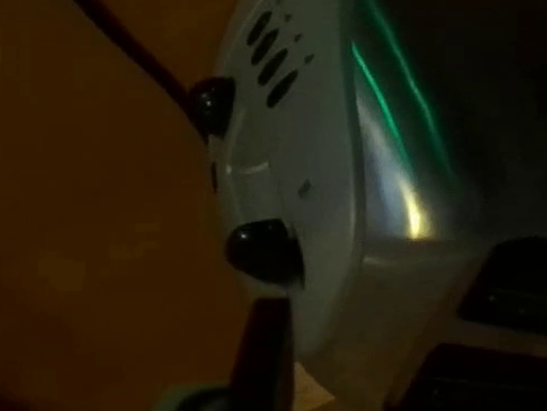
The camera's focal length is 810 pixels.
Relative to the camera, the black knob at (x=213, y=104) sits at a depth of 32.7 cm.
